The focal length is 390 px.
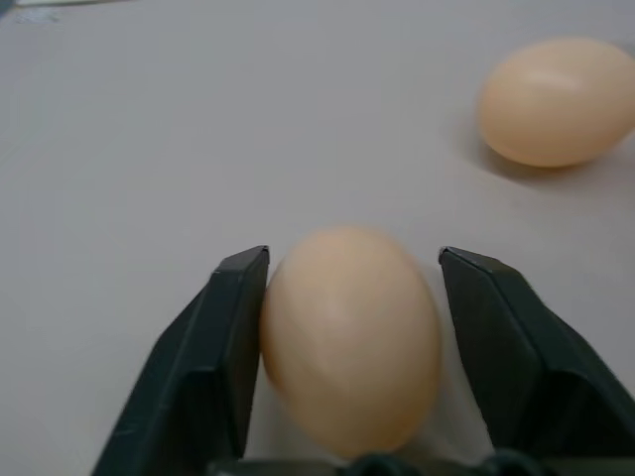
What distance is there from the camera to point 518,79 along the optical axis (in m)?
0.113

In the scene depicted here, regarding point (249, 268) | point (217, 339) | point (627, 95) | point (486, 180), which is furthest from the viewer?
point (486, 180)

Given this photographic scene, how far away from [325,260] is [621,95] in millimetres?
95

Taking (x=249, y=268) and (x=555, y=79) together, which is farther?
(x=555, y=79)

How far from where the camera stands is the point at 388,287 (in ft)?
0.250

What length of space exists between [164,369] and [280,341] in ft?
0.075

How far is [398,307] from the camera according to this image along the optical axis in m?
0.074

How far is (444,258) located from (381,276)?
0.029 m

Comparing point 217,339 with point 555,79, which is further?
point 555,79

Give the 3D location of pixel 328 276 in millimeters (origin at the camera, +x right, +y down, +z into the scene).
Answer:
(2, 7, 77)

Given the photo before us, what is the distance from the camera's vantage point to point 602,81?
0.105 meters

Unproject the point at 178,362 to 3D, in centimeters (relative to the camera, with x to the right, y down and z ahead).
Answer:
(-2.2, 1.9, 6.1)

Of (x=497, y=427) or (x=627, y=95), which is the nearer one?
(x=497, y=427)

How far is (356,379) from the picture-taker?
2.70 inches

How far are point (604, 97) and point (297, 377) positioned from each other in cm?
10.9

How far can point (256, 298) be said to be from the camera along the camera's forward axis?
8.5 cm

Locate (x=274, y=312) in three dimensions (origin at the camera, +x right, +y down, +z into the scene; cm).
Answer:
(-0.9, 1.5, 8.0)

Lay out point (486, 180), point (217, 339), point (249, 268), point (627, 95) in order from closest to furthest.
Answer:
point (217, 339)
point (249, 268)
point (627, 95)
point (486, 180)

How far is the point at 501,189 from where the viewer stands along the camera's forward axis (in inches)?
4.93

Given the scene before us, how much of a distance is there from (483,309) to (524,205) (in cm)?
6.0

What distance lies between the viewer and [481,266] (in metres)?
0.081

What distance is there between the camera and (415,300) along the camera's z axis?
0.252ft
